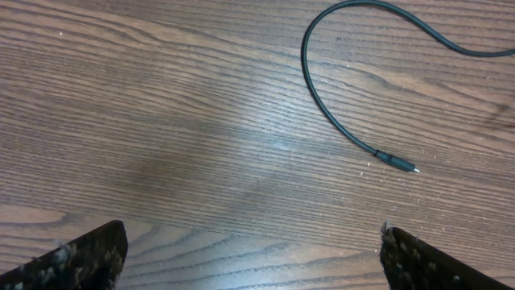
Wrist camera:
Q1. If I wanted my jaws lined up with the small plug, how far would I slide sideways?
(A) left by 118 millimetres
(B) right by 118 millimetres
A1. (B) right by 118 millimetres

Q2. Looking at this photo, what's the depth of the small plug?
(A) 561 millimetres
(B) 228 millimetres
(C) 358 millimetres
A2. (B) 228 millimetres

